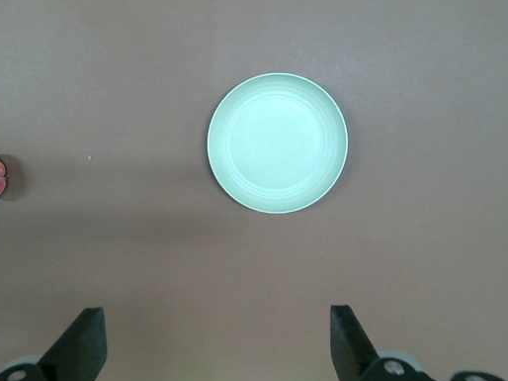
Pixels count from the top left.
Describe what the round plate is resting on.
The plate is resting on a plain greyish-brown surface.
Is the breadth of the green plate located at (277, 142) smaller than 40 cm?
yep
how far away is the green plate located at (277, 142) from the camera in this shot
Use centimetres.
about 62.4 cm
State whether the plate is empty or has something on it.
The plate is empty.
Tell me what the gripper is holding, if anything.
The gripper isn't holding anything.
